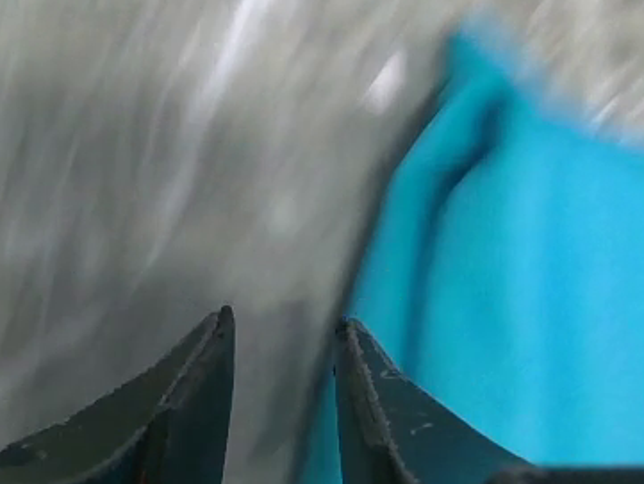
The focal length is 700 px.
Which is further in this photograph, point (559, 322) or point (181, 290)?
point (559, 322)

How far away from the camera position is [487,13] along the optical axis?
0.663ft

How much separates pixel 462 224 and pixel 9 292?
0.105 m

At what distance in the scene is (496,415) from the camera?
0.169 m

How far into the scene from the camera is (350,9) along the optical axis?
0.571 ft

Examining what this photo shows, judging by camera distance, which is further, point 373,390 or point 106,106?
point 106,106

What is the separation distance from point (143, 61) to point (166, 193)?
2.8cm

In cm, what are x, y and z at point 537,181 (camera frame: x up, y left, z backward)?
(1.5, -5.5, -17.7)

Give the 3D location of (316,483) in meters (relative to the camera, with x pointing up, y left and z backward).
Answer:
(-0.060, 0.001, -0.174)

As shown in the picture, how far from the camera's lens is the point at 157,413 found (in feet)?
0.297

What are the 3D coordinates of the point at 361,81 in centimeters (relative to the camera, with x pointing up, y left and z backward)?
(4.1, -1.0, -17.8)

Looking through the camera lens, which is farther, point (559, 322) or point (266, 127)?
point (559, 322)

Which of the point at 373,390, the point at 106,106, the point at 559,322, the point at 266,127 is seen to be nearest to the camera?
the point at 373,390

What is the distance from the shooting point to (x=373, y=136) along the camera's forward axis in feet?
0.597

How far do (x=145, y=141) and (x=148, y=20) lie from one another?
25mm

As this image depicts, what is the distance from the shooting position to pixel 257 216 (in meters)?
0.164

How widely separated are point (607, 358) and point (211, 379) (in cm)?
13.2

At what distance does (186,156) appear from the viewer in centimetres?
15.2

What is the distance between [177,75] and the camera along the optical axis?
15.0 centimetres

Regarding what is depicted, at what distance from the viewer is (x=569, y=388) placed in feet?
0.617

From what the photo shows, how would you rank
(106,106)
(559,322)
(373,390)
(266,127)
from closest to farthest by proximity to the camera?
(373,390), (106,106), (266,127), (559,322)

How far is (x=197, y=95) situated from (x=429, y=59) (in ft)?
0.230

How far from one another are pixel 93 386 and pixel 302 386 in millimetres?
53
